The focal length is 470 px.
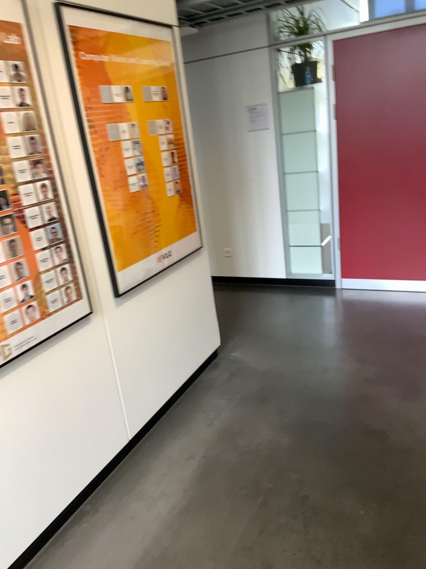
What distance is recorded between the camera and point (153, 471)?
2348mm

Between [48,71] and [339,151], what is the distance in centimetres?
276

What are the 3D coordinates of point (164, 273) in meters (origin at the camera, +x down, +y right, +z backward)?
(-0.03, -0.28, -2.76)

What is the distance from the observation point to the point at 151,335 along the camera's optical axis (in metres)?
2.67

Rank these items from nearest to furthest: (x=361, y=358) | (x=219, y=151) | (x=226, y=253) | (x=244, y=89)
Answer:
(x=361, y=358), (x=244, y=89), (x=219, y=151), (x=226, y=253)

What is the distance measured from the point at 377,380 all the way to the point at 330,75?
2.50 m

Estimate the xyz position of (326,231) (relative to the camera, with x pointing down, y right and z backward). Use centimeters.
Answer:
(-44, 106, -441)

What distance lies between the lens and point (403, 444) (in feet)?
7.58

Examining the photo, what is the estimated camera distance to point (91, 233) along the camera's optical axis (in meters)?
2.18

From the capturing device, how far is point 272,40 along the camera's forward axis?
409 centimetres

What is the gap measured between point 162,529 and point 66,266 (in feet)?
3.87

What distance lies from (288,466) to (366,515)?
427 mm

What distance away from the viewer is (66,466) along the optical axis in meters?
2.09

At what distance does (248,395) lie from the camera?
115 inches

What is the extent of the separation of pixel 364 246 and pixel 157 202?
231cm

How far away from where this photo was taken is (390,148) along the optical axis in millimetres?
3871

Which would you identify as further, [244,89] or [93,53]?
[244,89]

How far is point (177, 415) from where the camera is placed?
279cm

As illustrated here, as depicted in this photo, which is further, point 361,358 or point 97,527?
point 361,358

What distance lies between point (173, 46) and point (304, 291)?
249 cm

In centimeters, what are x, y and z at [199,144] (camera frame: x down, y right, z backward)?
(-129, -12, -457)

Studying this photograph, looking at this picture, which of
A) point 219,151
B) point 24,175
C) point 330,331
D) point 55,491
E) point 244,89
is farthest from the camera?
point 219,151

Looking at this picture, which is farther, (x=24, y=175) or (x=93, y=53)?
(x=93, y=53)
